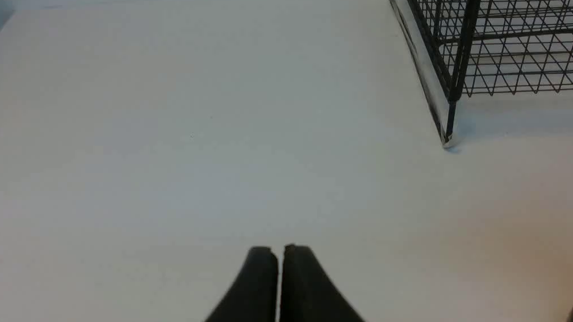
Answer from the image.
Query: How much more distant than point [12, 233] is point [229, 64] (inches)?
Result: 5.8
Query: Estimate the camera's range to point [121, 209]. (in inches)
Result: 14.0
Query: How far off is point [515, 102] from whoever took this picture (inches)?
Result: 16.2
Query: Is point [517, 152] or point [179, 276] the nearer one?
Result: point [179, 276]
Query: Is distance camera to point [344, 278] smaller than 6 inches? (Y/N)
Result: N
